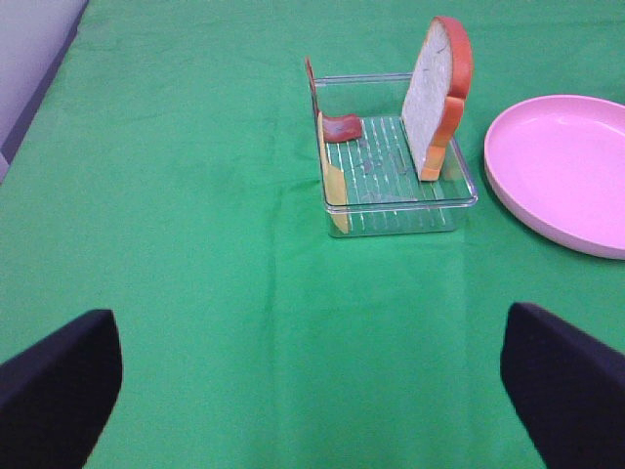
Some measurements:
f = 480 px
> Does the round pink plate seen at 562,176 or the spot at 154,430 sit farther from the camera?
The round pink plate seen at 562,176.
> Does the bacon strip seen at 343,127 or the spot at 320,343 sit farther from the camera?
The bacon strip seen at 343,127.
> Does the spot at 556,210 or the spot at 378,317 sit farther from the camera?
The spot at 556,210.
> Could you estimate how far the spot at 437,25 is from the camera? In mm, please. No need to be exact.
436 mm.
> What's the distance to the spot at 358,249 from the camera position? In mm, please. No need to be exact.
437 mm.
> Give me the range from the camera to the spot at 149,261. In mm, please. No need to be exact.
428 mm.
